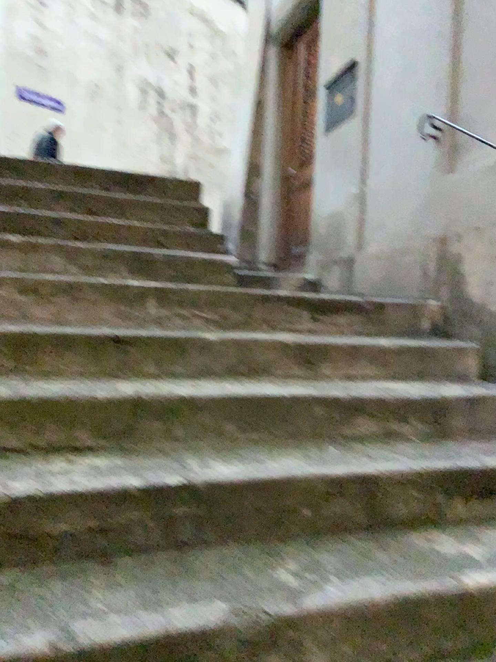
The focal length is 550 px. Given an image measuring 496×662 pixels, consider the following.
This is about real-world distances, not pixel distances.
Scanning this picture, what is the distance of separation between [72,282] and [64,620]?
4.29 ft

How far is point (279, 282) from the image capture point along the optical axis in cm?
245

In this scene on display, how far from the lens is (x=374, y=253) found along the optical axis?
3.19 meters

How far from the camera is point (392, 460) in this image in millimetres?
1653

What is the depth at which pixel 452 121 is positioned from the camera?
2.54 metres

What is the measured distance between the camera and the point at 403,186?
302 cm

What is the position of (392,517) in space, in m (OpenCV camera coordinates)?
(0.39, 0.51, 1.46)

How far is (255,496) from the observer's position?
4.54 feet

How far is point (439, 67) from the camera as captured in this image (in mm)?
2865

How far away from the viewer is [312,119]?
3898 mm

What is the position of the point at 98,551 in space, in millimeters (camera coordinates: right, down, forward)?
(-332, 506, 1227)

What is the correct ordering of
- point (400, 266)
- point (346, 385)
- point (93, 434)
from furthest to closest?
point (400, 266) → point (346, 385) → point (93, 434)

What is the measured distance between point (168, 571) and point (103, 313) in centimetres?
104

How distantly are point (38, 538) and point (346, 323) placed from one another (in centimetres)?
148

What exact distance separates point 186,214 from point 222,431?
1.68 metres

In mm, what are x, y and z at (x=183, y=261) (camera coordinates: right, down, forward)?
(-285, -280, 2465)

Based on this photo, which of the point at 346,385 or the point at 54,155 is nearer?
the point at 346,385

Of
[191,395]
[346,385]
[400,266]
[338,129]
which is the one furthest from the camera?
[338,129]

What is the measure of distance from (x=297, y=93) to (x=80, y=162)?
5.65 feet

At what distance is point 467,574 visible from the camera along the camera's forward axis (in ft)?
4.42

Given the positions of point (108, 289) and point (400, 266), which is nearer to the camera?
point (108, 289)

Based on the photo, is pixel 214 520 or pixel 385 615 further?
pixel 214 520

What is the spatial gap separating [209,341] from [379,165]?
192cm
